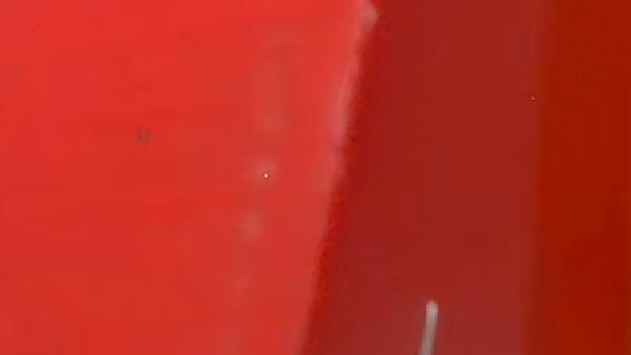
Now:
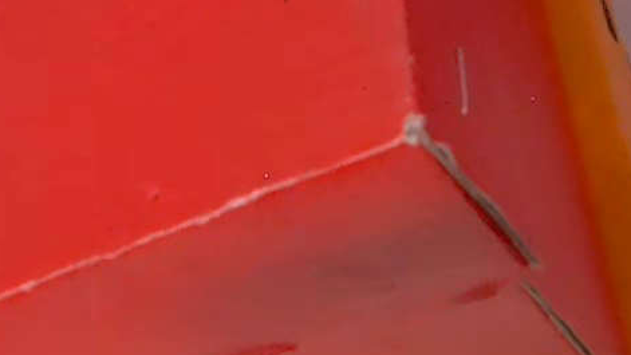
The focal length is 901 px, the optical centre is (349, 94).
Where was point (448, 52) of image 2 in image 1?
moved
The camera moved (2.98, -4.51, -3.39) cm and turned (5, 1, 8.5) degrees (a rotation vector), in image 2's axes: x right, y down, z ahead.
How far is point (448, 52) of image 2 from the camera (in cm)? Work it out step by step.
In image 1: it moved, so can't triangulate
Depth ≈ 15.0 cm
